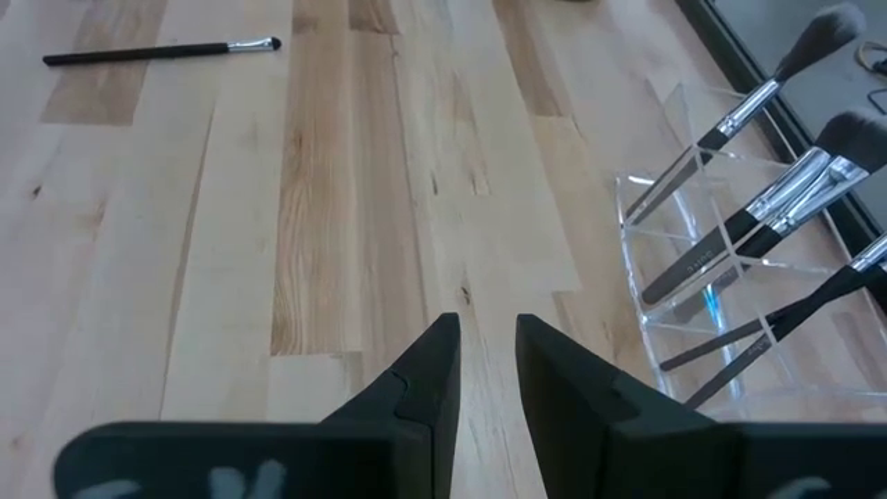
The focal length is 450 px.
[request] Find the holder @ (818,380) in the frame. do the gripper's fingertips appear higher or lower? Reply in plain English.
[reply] In the frame, the gripper's fingertips appear higher than the holder @ (818,380).
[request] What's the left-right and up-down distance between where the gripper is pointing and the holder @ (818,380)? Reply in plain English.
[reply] 21.7 centimetres to the right and 11.3 centimetres down should do it.
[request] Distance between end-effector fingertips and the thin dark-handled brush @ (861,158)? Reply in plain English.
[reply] About 22.9 centimetres from the thin dark-handled brush @ (861,158).
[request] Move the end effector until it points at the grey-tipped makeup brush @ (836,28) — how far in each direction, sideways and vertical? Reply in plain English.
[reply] Roughly 19.2 centimetres to the right and 8.3 centimetres up.
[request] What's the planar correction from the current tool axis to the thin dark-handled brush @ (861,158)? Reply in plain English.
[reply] To center the thin dark-handled brush @ (861,158) on the tool axis, the gripper moves 19.2 centimetres to the right and 2.2 centimetres up.
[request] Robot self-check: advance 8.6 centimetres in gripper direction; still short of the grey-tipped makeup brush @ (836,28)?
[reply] yes
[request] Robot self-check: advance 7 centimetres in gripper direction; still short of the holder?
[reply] yes
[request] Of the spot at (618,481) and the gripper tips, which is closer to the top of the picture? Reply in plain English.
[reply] The gripper tips are nearer the top of the picture than the spot at (618,481).
